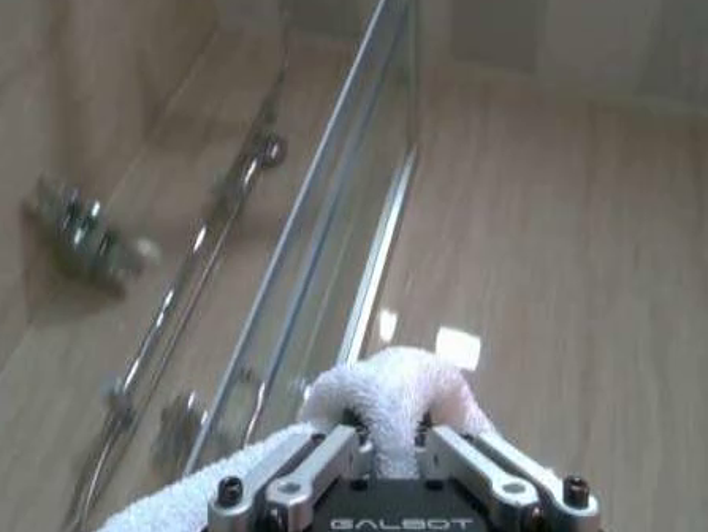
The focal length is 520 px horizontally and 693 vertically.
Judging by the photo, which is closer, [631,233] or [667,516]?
[667,516]

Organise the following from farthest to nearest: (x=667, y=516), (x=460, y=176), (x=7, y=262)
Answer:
(x=460, y=176) > (x=7, y=262) > (x=667, y=516)

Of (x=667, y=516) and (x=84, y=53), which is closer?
(x=667, y=516)

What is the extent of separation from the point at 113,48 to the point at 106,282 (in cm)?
51.2

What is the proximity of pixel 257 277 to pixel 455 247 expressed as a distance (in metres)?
0.537

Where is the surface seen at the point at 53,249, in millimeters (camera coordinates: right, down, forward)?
(-802, -33, 1368)

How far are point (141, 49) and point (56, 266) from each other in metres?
0.560

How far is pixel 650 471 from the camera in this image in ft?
3.508

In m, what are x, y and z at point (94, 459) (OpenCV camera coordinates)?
(-0.585, 0.327, 1.162)

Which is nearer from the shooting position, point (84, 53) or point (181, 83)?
point (84, 53)

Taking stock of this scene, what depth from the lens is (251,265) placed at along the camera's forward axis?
141.0 cm

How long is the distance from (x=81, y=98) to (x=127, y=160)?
0.218m

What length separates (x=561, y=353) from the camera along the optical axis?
121.8 centimetres

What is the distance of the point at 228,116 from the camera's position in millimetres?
1708

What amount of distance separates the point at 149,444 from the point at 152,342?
21.0cm

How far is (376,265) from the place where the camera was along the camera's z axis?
4.409ft

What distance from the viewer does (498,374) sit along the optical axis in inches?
47.37

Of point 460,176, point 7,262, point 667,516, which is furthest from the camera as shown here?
point 460,176

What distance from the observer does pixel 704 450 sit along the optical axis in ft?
3.546

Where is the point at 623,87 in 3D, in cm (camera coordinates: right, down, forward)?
(84.1, -41.8, 159.6)

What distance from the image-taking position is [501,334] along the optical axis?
4.113ft

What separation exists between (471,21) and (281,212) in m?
0.765

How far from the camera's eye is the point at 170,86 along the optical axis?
1732 mm
